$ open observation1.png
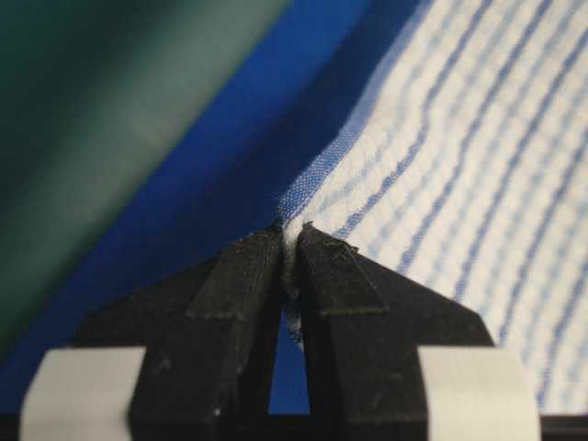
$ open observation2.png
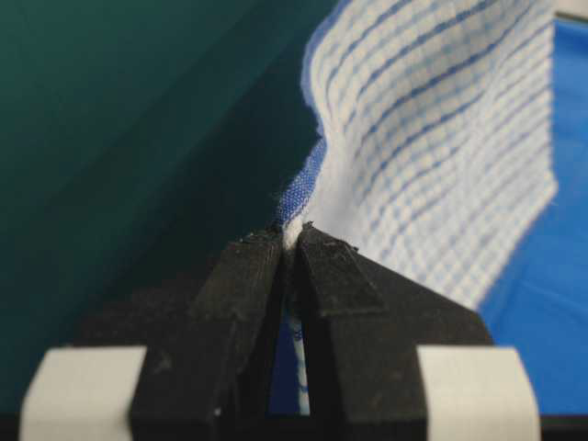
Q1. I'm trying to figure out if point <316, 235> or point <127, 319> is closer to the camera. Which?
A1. Point <127, 319>.

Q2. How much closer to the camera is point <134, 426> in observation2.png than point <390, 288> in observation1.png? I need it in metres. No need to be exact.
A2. 0.03 meters.

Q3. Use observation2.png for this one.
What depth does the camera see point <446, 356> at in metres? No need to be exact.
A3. 0.09 meters.

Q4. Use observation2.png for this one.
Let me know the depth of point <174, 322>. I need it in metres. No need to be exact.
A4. 0.09 meters.

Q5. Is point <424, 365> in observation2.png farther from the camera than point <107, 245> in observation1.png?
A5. No.

